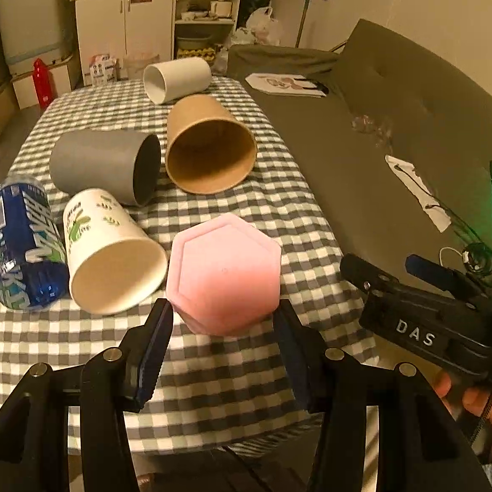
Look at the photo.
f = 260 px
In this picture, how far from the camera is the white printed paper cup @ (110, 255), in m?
0.147 m.

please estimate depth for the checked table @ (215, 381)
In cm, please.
16.3 cm.

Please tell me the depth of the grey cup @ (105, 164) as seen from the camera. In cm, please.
19.8 cm.

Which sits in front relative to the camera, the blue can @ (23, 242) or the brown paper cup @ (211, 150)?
The blue can.

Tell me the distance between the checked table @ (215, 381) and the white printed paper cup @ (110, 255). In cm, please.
11.1 cm.

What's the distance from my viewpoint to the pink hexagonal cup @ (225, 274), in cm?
11.0 cm.

